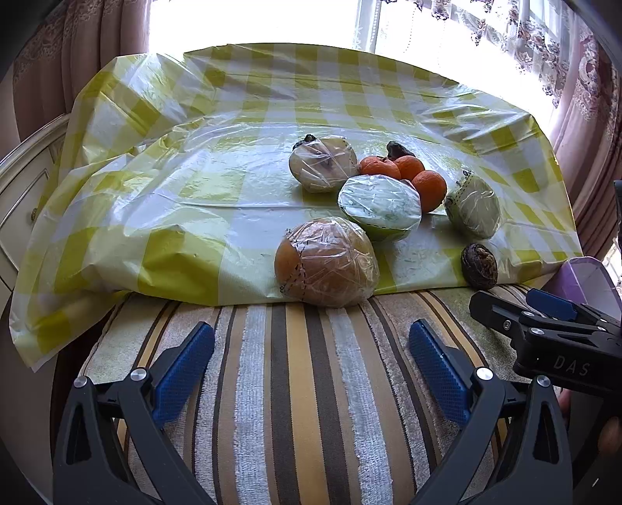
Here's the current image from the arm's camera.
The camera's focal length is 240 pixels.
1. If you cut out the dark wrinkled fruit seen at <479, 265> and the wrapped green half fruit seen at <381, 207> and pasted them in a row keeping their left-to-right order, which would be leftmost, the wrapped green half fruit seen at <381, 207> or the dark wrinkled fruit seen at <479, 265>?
The wrapped green half fruit
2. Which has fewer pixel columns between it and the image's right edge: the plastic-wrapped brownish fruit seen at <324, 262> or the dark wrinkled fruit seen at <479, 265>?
The dark wrinkled fruit
